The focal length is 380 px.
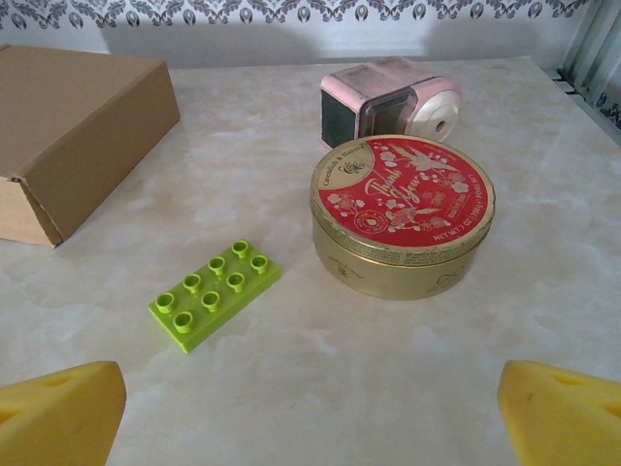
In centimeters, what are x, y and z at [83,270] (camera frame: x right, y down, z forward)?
(-13.2, 1.9, 22.1)

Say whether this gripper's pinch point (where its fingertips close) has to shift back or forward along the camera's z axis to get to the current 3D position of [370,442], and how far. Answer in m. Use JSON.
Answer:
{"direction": "forward", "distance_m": 0.062}

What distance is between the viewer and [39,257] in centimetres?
22.8

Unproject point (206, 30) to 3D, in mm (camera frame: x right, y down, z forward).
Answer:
(-111, -220, 403)

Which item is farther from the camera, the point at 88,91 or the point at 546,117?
the point at 546,117

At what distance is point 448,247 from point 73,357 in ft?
0.614

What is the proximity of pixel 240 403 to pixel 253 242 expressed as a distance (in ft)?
0.314

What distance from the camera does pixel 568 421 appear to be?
71 millimetres

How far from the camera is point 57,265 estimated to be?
223mm

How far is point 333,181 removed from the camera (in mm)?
209

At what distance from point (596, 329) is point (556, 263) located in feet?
0.139

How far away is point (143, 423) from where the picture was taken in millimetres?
162

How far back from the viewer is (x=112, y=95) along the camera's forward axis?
25.7 cm

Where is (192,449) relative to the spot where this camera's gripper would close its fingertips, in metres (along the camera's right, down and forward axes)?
(-0.049, 0.052, 0.062)

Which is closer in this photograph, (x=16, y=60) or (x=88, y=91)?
(x=88, y=91)

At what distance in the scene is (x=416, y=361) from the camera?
17.9 centimetres

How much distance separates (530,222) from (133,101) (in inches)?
11.13

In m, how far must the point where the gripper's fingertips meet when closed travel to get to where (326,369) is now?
0.088

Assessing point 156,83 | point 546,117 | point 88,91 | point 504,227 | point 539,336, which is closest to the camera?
point 539,336

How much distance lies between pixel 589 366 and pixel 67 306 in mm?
263

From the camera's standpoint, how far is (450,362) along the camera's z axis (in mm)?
178

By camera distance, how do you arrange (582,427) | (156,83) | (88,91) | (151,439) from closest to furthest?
(582,427) < (151,439) < (88,91) < (156,83)

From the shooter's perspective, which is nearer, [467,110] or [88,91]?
[88,91]

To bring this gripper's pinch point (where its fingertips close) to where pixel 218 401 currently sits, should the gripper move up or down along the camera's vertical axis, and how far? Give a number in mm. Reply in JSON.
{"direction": "down", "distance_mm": 37}

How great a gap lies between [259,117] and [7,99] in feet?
0.584

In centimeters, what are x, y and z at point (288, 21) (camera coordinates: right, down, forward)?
(-2.3, -22.6, 39.8)

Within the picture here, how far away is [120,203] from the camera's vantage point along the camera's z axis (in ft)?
0.852
